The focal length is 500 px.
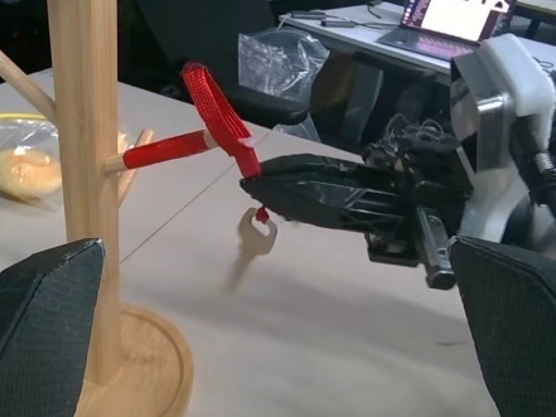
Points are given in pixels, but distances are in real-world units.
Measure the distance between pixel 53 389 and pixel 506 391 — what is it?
0.238 feet

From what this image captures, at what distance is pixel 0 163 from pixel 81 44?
34.5 cm

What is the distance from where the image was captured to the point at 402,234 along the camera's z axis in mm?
251

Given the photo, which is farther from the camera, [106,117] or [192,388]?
[192,388]

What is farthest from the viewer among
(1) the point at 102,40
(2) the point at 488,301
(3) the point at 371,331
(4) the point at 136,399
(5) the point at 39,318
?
(3) the point at 371,331

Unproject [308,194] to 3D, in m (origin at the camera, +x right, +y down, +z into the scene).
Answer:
(0.014, -0.006, 0.236)

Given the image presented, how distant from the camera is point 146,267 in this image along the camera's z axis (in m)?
0.440

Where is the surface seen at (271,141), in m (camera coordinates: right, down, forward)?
(-0.010, -0.095, 0.721)

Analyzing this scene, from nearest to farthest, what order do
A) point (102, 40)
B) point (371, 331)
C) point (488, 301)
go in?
point (488, 301) → point (102, 40) → point (371, 331)

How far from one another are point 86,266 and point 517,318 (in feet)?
0.243

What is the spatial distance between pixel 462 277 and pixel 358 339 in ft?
1.048

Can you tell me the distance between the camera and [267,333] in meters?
0.398

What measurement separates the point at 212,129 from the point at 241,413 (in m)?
0.213

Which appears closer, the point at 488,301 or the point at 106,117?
the point at 488,301

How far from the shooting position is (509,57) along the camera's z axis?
0.205 meters

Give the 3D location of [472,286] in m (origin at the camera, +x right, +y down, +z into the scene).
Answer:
(0.037, 0.015, 0.097)

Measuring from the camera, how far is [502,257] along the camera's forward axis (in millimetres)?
86

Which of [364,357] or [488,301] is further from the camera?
[364,357]

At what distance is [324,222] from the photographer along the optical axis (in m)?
0.246

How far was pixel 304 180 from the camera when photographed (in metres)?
0.238

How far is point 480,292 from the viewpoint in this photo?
0.093m

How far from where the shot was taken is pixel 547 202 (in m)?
0.191

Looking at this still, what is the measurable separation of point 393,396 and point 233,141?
0.247 metres
